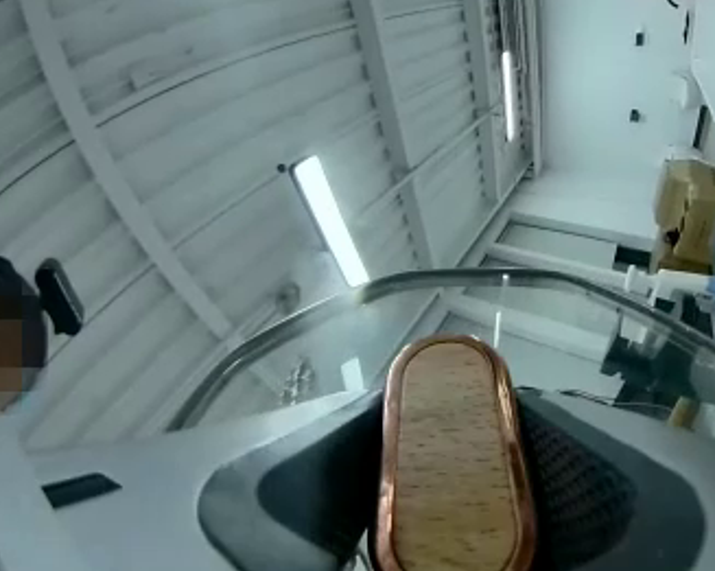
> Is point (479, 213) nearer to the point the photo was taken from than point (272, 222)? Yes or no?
no
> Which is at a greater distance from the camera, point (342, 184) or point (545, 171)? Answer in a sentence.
In this photo, of point (342, 184) and point (545, 171), the more distant one is point (545, 171).
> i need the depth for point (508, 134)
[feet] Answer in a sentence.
Point (508, 134) has a depth from the camera of 12.4 feet.
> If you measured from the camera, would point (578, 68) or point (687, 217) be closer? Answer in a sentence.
Between point (578, 68) and point (687, 217), the one closer to the camera is point (687, 217).
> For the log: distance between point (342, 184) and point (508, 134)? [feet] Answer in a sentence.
Measured in 3D, the distance from point (342, 184) to point (508, 134) is 9.0 feet.
